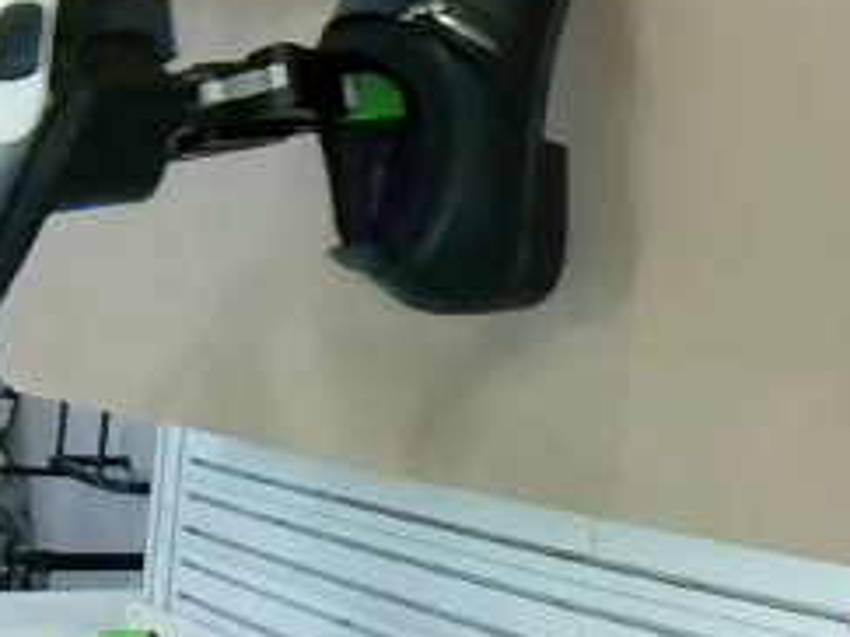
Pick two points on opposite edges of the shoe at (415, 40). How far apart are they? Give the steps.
Physical size ≈ 10.6 cm
Edges: (323, 38), (557, 45)
Size in the image = √((557 − 323)² + (45 − 38)²) = 234 px
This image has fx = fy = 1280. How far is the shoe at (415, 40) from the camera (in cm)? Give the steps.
Distance from the camera = focal length × physical size / size in the image = 1280 × 10.6 / 234 = 58.0 cm
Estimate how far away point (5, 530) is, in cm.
304.8
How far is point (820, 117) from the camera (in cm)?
52.7
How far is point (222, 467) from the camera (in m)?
1.053
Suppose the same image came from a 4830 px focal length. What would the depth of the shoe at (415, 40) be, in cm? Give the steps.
Distance from the camera = focal length × physical size / size in the image = 4830 × 10.6 / 234 = 218.8 cm
